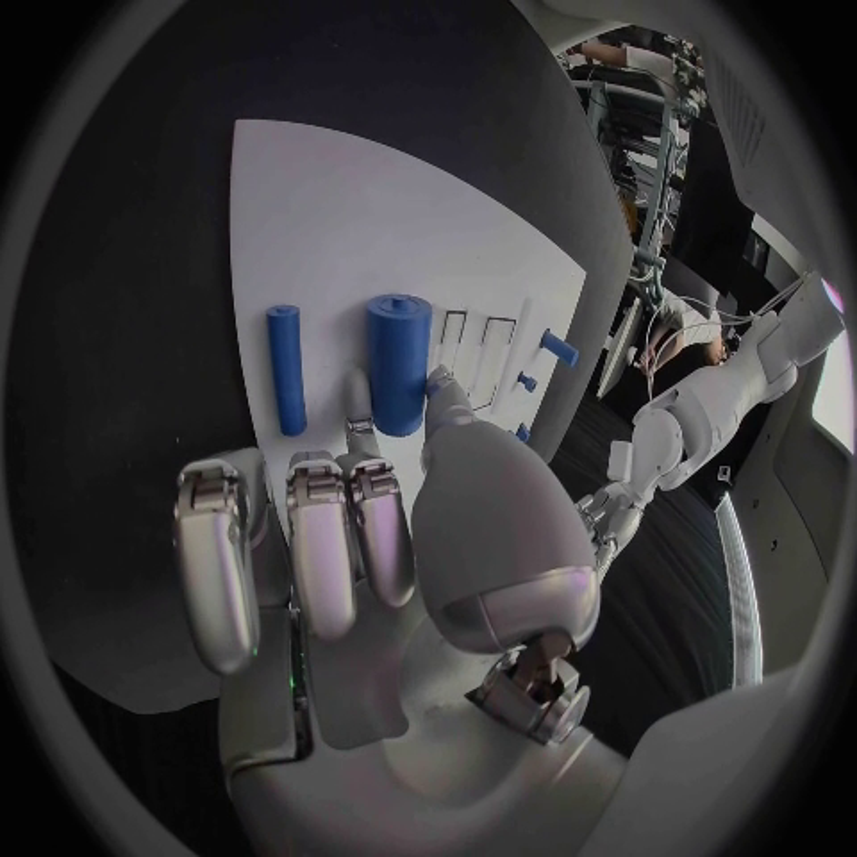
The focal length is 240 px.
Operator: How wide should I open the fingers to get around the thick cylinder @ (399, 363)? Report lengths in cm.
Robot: 3.1 cm
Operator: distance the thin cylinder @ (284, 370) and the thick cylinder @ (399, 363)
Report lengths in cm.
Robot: 5.4 cm
